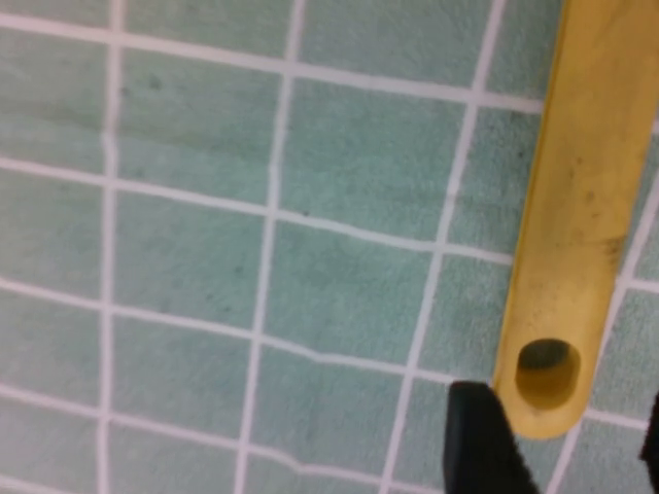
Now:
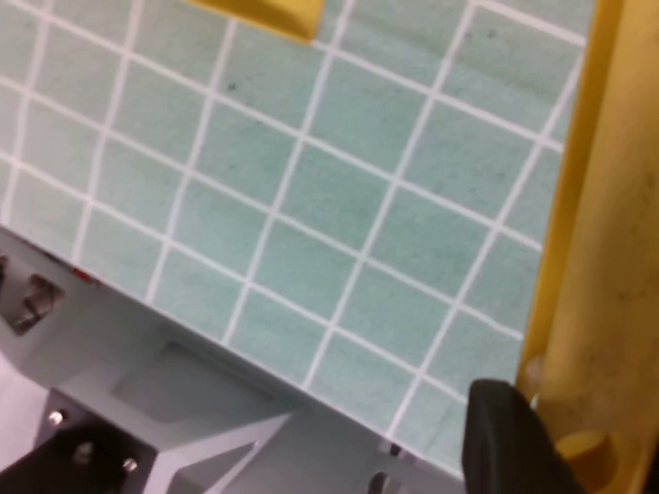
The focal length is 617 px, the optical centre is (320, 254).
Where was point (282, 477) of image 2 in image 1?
out of view
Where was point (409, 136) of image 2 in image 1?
[103, 244]
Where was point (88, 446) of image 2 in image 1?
out of view
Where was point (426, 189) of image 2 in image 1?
[154, 308]
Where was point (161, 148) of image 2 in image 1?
out of view
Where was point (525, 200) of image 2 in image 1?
[282, 296]
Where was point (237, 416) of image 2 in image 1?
out of view
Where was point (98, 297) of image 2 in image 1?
out of view
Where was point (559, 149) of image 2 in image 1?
[300, 222]
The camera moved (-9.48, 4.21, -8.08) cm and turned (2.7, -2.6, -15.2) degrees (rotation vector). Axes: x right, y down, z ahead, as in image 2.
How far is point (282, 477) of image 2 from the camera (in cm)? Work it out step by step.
In image 1: out of view, so can't triangulate
Estimated depth ≈ 46.0 cm
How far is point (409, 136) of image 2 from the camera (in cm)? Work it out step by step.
In image 1: (103, 244)
Lens distortion: small
With the camera's turn undone = (103, 244) rotated by (-2.7, 2.6, 15.2) degrees = (140, 221)
Disparity in x = 140 − 409 = -269 px
Pixels from centre = 140 − 320 = -180 px
Depth = (focal length × move right − pixels from centre × move ahead) / disparity = (617 × (-9.48) − (-180) × (-8.08)) / (-269) = (-5849.16 − 1454.4) / (-269) = -7303.56 / (-269) = 27.2 cm
